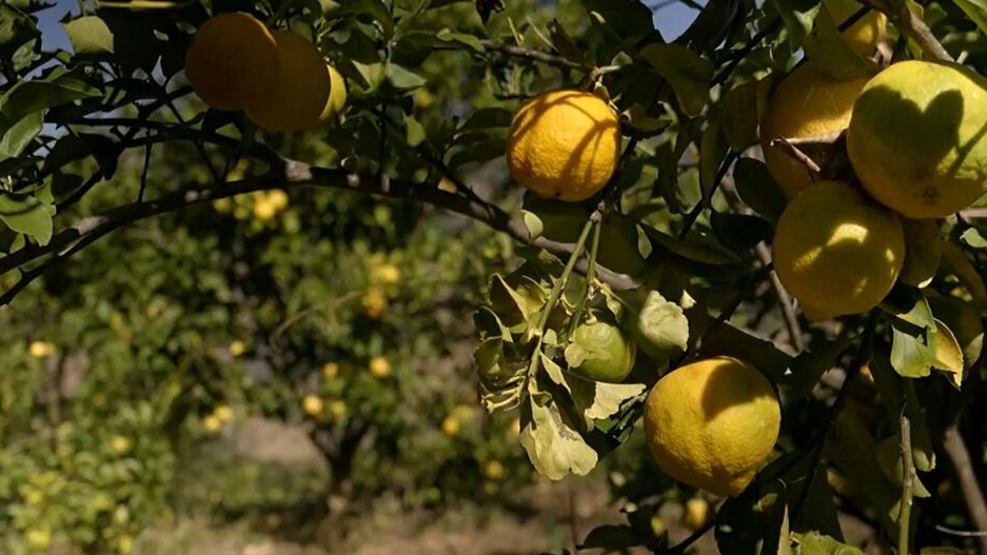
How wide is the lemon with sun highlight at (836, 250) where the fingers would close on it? 6 centimeters, roughly.
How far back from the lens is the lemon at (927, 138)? Estimated at 60 centimeters.
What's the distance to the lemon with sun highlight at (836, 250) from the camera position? Roughly 63 centimeters.
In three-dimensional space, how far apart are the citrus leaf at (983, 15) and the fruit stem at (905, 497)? approx 25 centimeters
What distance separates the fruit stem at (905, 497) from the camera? Roughly 71 centimeters from the viewpoint.
